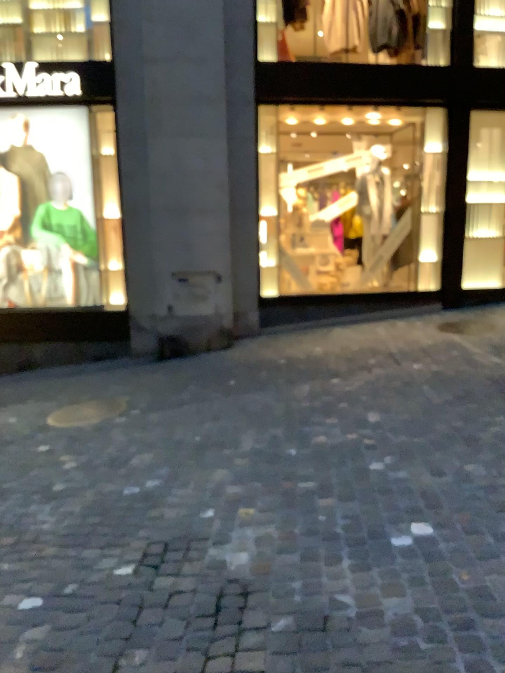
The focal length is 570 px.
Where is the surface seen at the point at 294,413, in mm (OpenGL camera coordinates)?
(336, -651, -4445)

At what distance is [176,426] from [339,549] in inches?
88.8

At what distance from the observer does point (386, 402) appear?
14.4ft

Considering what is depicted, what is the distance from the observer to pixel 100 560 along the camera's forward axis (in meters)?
2.58

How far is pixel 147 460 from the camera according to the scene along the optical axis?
12.5ft

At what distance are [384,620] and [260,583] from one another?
20.3 inches

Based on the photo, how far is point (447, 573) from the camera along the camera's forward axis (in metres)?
2.18

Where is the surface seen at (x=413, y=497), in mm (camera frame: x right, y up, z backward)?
(797, -828, -2820)

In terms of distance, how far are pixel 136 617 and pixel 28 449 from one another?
8.26 feet

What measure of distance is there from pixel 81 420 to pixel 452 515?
3363mm

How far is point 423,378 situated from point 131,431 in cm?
246

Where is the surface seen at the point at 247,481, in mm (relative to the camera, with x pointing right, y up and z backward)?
(-24, -871, -3273)

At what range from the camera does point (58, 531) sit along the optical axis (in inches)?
115

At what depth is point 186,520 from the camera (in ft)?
9.41

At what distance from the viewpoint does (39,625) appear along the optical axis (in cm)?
217

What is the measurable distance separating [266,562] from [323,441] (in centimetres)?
143

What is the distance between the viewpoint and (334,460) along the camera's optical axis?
3426 millimetres

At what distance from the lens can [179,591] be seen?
228 cm
